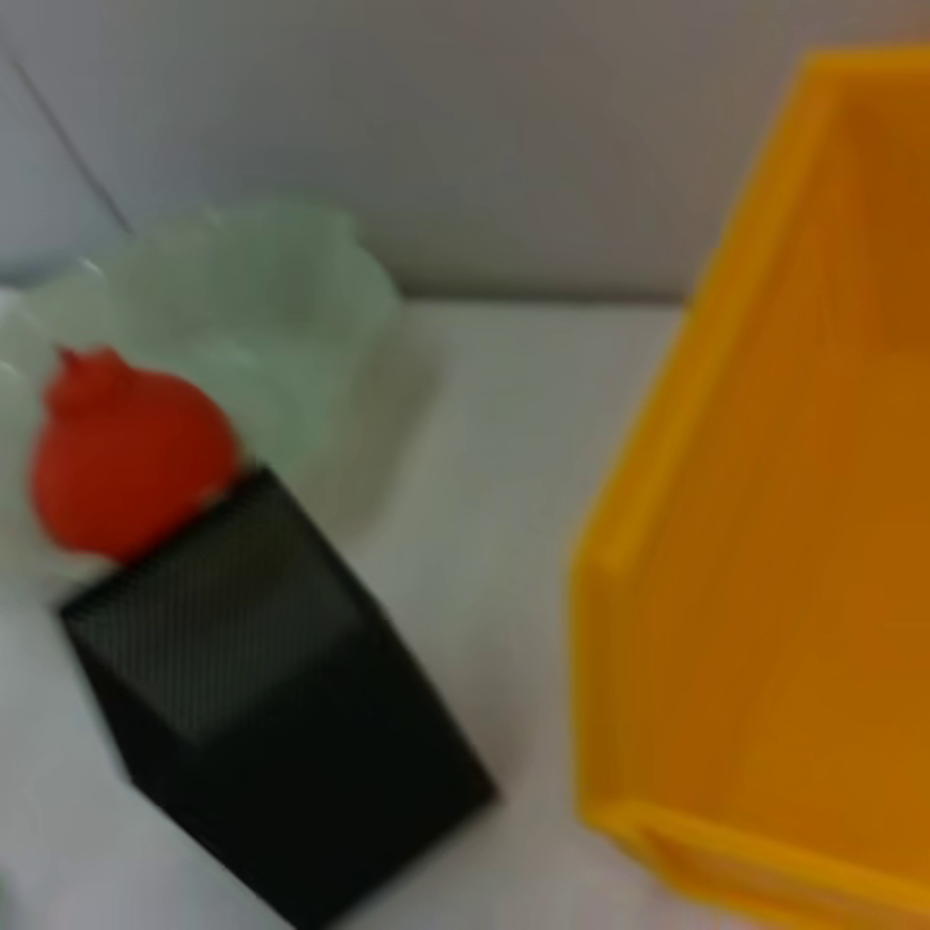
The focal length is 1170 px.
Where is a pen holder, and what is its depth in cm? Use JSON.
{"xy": [272, 717], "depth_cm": 28.2}
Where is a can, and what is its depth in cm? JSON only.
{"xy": [816, 582], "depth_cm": 36.1}
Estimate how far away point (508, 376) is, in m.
0.474
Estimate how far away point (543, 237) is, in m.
0.483
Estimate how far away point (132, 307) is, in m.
0.557
